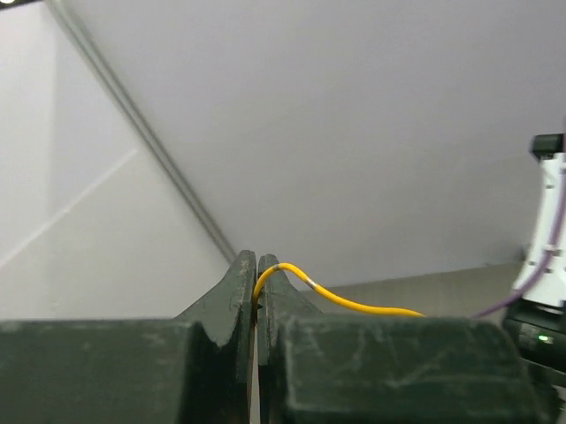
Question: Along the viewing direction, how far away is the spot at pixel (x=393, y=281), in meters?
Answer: 1.002 meters, roughly.

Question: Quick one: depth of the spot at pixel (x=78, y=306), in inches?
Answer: I'd estimate 27.8 inches.

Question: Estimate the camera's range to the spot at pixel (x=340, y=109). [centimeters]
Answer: 79.2 centimeters, roughly.

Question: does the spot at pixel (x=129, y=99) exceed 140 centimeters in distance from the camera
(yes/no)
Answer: No

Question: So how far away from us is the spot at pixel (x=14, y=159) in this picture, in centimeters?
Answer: It's 67.2 centimeters away.

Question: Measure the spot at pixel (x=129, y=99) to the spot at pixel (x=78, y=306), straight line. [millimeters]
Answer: They're about 494 millimeters apart.

